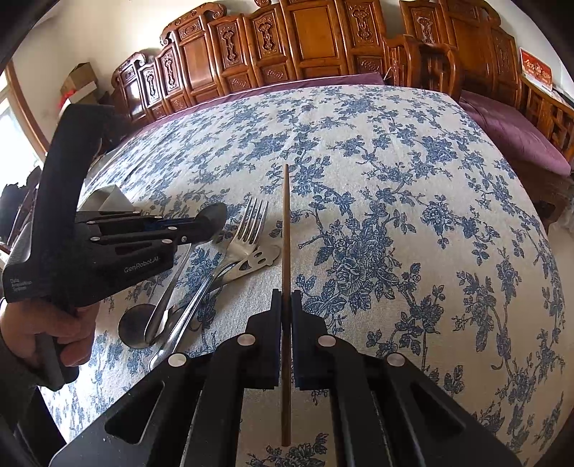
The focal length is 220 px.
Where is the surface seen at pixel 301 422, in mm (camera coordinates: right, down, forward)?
(9, 108, 100)

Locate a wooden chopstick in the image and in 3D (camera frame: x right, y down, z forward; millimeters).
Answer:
(285, 222), at (0, -14, 164)

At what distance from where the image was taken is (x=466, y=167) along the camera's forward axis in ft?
0.599

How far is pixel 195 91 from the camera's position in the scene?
1060 millimetres

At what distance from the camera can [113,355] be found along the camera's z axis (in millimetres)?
149

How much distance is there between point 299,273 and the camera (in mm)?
161

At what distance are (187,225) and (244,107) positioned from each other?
0.394 meters

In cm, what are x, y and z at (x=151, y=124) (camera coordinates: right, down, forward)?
(-98.0, -85.9, 122.9)

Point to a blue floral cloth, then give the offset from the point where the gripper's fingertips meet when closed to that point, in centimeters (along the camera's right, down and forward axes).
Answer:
(394, 179), offset (10.7, -9.9, 6.7)

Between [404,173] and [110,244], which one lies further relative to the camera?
[404,173]

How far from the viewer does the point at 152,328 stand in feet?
0.520

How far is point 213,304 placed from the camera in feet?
0.531

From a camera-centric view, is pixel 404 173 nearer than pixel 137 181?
Yes

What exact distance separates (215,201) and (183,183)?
0.311ft

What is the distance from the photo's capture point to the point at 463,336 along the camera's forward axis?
0.332 feet

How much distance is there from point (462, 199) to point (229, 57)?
1301 millimetres

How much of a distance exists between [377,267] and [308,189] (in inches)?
4.08

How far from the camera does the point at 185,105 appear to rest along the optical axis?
114.0cm
